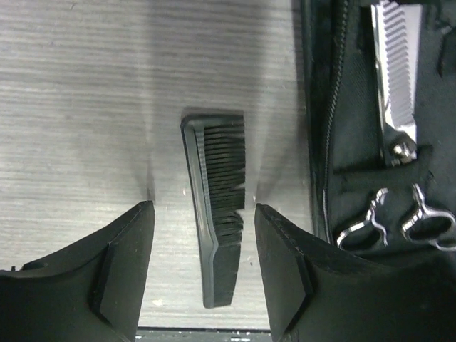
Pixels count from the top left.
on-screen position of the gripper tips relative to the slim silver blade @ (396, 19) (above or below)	below
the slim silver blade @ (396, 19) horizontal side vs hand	right
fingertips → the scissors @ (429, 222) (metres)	0.12
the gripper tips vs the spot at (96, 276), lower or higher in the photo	higher
